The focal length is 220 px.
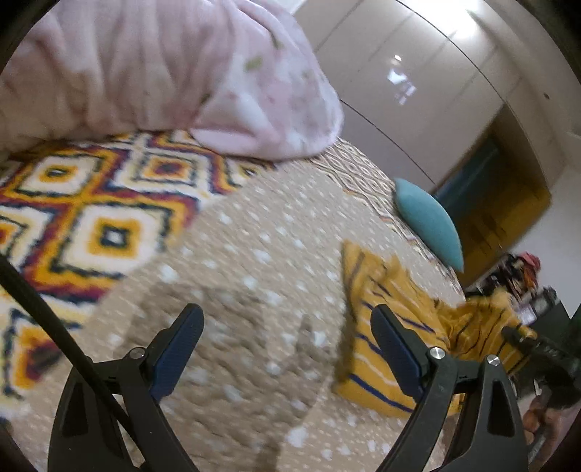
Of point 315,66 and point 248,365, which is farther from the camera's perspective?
point 315,66

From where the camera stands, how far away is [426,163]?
1758 millimetres

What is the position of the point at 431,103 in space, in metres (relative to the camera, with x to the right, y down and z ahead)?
(1.321, -1.278, 1.426)

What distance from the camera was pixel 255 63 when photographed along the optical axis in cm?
24.9

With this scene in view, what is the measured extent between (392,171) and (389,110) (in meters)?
0.594

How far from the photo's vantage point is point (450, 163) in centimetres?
167.6

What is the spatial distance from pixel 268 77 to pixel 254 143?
4.57 inches

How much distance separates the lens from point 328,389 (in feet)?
0.535

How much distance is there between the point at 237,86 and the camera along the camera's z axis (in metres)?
0.250

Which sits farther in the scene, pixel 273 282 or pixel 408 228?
pixel 408 228

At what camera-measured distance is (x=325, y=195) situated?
0.448 m

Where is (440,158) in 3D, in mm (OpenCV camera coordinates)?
(1486, -824, 1684)

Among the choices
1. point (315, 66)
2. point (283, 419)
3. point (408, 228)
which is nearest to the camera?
point (283, 419)

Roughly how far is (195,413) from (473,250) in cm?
320.9

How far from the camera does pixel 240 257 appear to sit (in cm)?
21.0

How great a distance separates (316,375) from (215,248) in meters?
0.146

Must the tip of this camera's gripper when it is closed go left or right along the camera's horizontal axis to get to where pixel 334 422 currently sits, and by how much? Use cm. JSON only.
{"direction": "right", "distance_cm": 3.9}

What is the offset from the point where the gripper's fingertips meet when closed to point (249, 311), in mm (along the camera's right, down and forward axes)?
(-31, 22, 46)

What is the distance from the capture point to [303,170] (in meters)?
0.477

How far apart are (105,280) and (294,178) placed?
360 millimetres

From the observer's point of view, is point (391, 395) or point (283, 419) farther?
point (391, 395)

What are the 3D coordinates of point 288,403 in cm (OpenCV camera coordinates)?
(0.1, 12.0, 13.6)

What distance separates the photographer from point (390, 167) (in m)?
1.896

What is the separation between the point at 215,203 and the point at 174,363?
0.201 m

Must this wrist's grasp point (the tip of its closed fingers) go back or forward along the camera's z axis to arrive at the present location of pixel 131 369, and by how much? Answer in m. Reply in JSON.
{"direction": "back", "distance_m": 0.078}

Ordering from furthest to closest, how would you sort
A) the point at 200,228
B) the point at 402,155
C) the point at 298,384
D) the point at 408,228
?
the point at 402,155 > the point at 408,228 > the point at 200,228 > the point at 298,384

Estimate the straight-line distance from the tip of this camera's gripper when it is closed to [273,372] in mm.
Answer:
67
